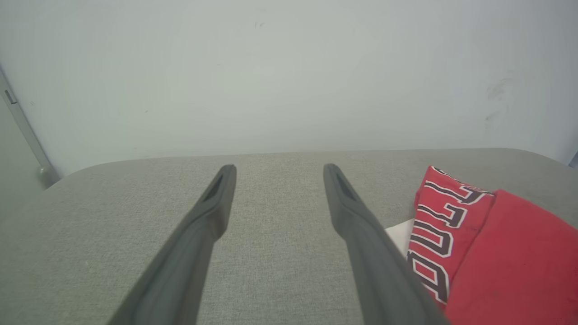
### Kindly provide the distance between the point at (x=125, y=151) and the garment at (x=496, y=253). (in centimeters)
about 83 cm

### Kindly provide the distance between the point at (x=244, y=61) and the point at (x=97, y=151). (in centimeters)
about 52 cm

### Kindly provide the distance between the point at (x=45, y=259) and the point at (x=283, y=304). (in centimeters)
about 28 cm

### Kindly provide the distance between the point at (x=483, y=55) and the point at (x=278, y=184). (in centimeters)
about 72 cm

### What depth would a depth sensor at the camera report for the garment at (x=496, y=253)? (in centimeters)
about 17 cm

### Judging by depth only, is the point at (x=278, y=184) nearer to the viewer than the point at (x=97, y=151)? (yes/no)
yes

